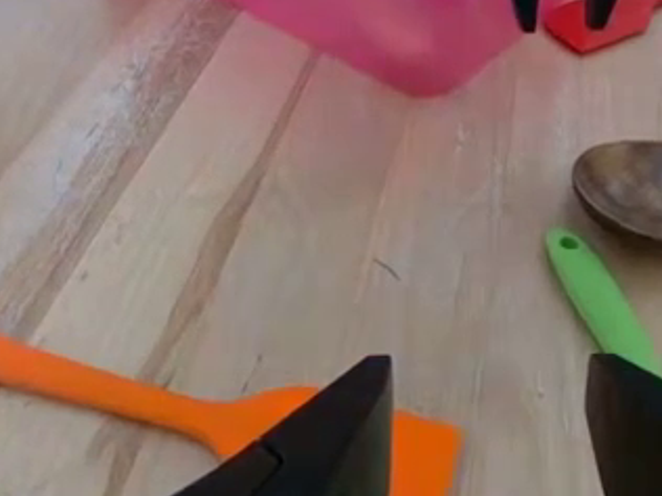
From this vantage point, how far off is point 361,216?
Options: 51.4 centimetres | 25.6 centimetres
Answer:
25.6 centimetres
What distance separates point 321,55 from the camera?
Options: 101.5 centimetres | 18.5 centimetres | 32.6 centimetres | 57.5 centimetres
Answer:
32.6 centimetres
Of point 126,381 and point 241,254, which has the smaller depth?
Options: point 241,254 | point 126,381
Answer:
point 126,381
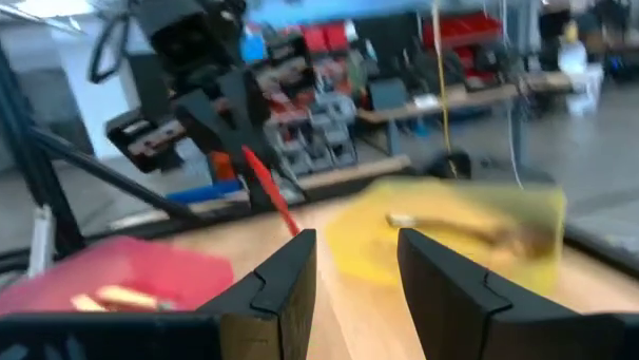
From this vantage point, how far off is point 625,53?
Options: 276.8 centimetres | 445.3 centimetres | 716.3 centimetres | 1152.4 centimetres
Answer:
445.3 centimetres
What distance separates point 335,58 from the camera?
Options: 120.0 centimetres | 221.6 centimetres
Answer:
221.6 centimetres
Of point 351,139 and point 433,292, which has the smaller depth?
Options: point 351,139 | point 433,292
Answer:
point 433,292
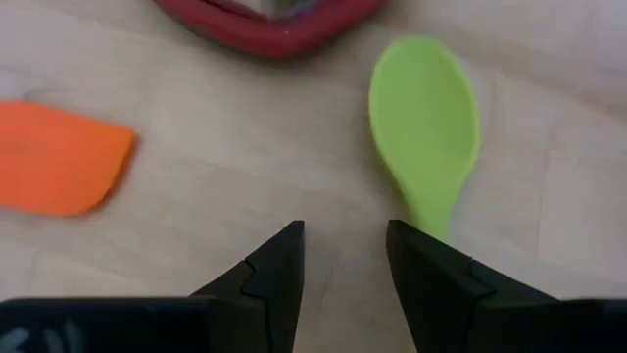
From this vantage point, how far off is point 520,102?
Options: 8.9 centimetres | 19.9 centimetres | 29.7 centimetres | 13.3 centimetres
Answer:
13.3 centimetres
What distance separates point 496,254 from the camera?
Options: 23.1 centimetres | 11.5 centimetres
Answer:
11.5 centimetres
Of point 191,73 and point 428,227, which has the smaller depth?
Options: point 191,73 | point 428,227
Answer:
point 428,227
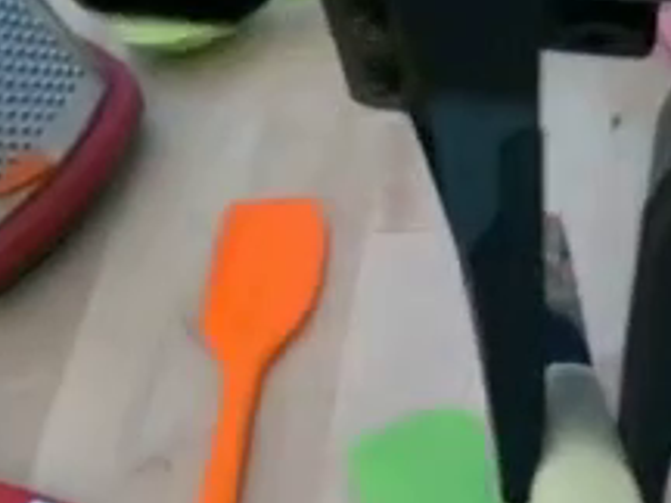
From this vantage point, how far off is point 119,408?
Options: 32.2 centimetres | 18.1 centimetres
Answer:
32.2 centimetres
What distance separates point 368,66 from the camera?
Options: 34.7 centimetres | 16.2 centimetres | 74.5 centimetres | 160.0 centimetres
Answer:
16.2 centimetres
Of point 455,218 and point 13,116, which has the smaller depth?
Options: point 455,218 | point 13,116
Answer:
point 455,218
